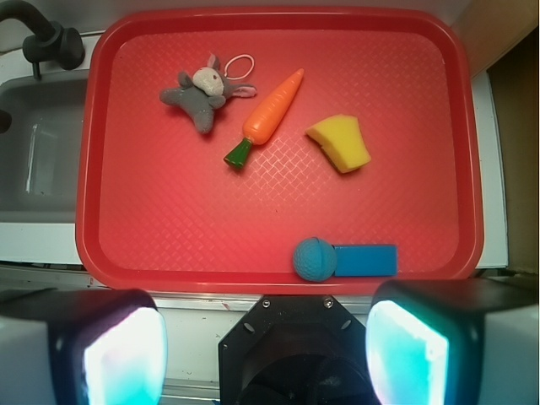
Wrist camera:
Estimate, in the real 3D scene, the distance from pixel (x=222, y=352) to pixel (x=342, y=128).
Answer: Approx. 21.8 cm
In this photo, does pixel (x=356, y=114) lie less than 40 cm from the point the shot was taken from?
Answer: Yep
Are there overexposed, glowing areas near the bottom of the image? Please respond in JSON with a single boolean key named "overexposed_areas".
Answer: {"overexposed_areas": true}
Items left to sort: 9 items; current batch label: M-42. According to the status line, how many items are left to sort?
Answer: 9 items.
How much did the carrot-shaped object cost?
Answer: The photo cannot show its price.
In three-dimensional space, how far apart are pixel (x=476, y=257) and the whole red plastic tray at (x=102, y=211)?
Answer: Approx. 35.2 cm
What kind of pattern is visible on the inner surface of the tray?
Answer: A fine crosshatched diamond texture.
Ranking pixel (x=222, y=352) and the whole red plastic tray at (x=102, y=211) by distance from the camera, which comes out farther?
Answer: The whole red plastic tray at (x=102, y=211)
